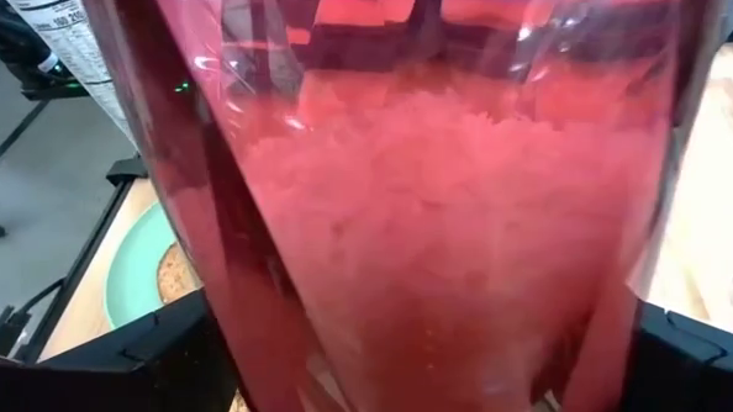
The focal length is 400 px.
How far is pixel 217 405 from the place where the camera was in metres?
0.08

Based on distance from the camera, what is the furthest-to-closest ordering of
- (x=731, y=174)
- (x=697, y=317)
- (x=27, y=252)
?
(x=27, y=252) > (x=731, y=174) > (x=697, y=317)

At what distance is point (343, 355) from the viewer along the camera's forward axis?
2.85 inches

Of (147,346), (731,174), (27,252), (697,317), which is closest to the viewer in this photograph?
(147,346)

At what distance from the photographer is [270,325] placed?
0.07 metres

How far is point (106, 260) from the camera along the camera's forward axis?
417mm

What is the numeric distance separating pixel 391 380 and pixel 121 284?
1.212 ft

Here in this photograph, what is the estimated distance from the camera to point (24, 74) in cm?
58.8

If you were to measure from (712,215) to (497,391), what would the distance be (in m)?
0.39

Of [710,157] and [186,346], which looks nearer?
[186,346]

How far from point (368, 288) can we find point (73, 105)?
102.29 inches

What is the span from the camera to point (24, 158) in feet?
6.09

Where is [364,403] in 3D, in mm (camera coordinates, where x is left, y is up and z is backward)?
(0, -37, -75)

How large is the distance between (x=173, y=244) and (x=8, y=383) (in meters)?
0.39

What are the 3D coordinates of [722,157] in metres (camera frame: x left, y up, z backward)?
(-0.334, 0.046, -0.378)

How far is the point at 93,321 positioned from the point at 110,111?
0.649 feet

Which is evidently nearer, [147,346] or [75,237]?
[147,346]

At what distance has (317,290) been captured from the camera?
68 mm

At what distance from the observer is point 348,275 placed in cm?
6.8

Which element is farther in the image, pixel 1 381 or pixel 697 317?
pixel 697 317

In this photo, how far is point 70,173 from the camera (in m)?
1.74

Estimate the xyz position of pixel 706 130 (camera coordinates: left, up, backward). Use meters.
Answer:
(-0.337, 0.075, -0.400)

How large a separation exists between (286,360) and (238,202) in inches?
1.20
